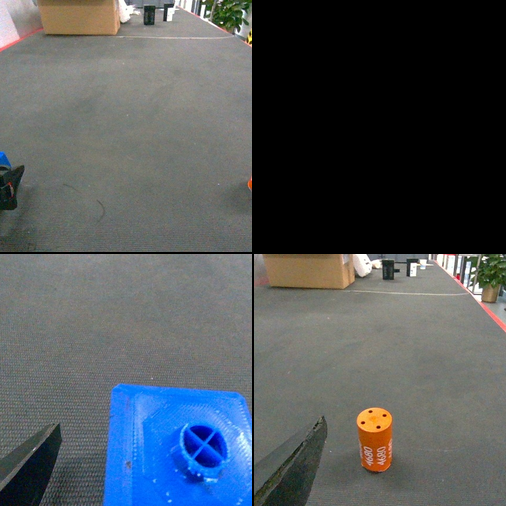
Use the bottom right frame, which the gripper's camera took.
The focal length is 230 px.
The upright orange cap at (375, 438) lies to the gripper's left.
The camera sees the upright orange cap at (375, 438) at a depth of 28.9 cm.
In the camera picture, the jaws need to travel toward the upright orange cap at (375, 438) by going down.
